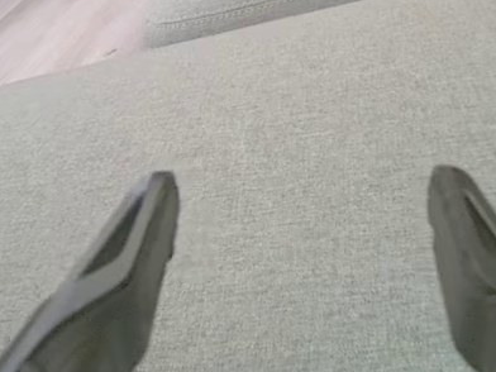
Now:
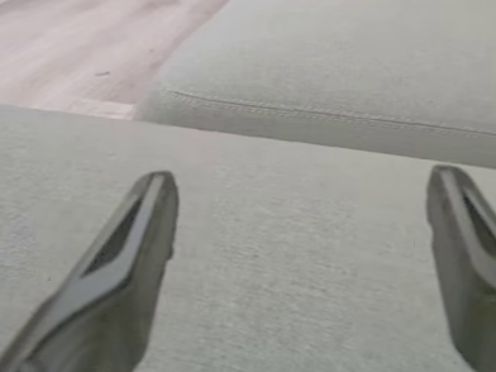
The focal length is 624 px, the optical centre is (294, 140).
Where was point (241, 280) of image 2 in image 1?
[244, 127]
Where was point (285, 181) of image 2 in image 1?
[270, 45]
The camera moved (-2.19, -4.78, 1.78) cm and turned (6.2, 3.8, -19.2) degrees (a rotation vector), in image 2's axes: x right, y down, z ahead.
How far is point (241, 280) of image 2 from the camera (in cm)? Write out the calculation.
In image 1: (244, 127)
Lens distortion: small
Corrected for the turn = (244, 127) rotated by (-6.2, -3.8, 19.2) degrees = (199, 171)
Parallax in y = 171 - 280 = -109 px
Pixels from centre = 171 - 140 = 31 px
Depth = (focal length × move down - pixels from centre × move ahead) / parallax = (624 × (-4.78) - 31 × 1.78) / (-109) = (-2982.72 - 55.18) / (-109) = -3037.9 / (-109) = 27.9 cm
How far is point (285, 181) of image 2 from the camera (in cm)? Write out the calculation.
In image 1: (270, 45)
Lens distortion: small
Corrected for the turn = (270, 45) rotated by (-6.2, -3.8, 19.2) degrees = (251, 102)
Parallax in y = 102 - 181 = -79 px
Pixels from centre = 102 - 140 = -38 px
Depth = (focal length × move down - pixels from centre × move ahead) / parallax = (624 × (-4.78) - (-38) × 1.78) / (-79) = (-2982.72 - (-67.64)) / (-79) = -2915.08 / (-79) = 36.9 cm
